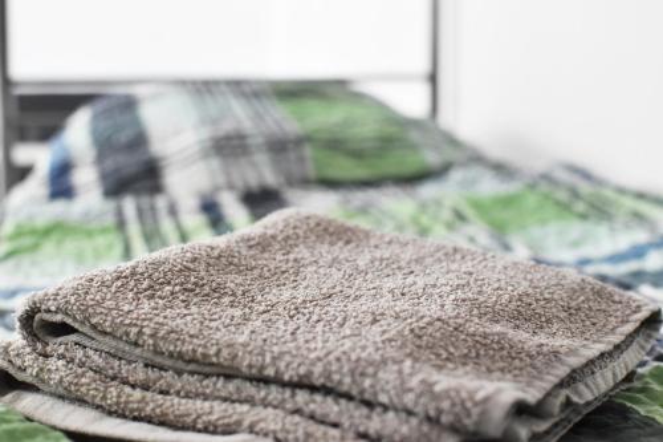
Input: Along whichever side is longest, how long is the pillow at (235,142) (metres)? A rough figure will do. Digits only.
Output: 0.6
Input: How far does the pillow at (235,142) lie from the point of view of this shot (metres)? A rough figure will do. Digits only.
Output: 2.4
